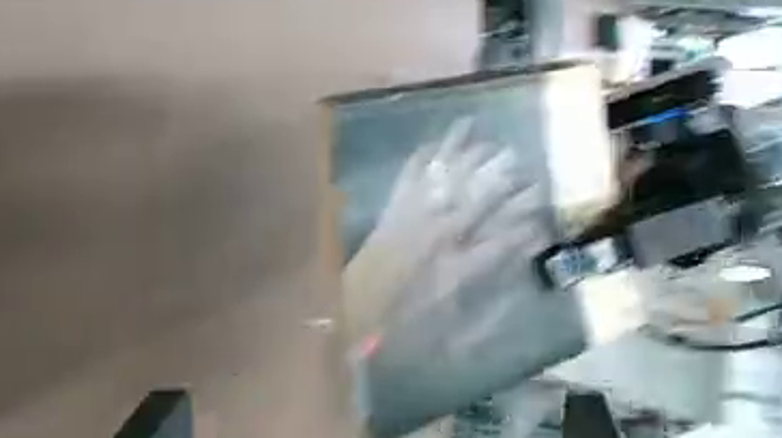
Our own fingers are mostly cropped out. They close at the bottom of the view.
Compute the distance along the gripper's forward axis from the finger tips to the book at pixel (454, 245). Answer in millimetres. 283 mm
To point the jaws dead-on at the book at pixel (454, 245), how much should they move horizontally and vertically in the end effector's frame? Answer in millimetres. right 18 mm; down 35 mm
